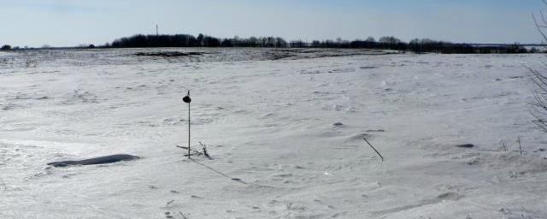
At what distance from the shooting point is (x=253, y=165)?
241 inches

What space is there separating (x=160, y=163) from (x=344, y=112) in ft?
18.8

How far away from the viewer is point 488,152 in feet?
21.7

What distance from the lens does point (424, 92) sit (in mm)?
14055

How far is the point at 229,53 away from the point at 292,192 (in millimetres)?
36808

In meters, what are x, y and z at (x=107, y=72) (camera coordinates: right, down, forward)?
(-7.93, -1.77, 23.42)

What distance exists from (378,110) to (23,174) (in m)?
7.74

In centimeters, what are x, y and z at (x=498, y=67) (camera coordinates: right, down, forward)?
(1021, -192, 2227)

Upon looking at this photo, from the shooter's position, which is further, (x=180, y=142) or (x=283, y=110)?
(x=283, y=110)

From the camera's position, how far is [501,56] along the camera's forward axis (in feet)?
105

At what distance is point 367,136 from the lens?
7.84 meters

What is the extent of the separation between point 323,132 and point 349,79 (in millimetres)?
9860

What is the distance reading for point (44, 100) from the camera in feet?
45.1

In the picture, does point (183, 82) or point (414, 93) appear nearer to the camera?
point (414, 93)

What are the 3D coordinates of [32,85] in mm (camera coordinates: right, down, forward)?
(-8572, -868, 17500)

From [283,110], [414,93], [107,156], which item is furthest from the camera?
[414,93]

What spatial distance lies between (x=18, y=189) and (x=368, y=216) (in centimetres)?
336

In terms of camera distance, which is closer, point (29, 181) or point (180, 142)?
point (29, 181)

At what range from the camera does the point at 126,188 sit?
4.96 metres

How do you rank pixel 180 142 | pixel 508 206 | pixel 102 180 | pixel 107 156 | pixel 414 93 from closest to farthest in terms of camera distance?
pixel 508 206, pixel 102 180, pixel 107 156, pixel 180 142, pixel 414 93

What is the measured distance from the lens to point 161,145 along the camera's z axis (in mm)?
7340

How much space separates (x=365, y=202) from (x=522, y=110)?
22.7ft

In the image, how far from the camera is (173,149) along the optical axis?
275 inches
